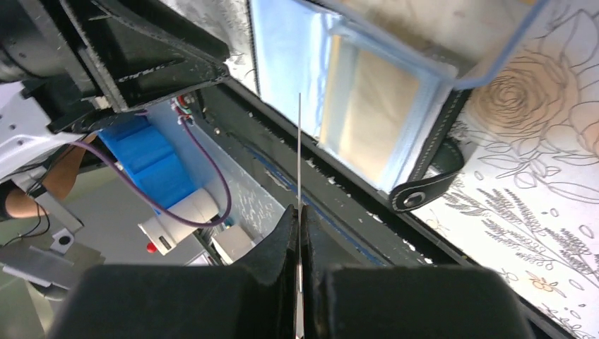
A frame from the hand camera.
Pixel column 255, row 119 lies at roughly 315 millimetres from the camera.
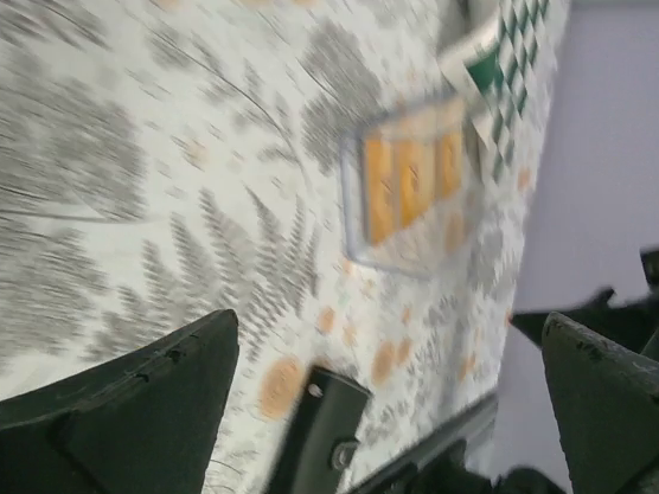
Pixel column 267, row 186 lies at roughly 283 millimetres from the camera.
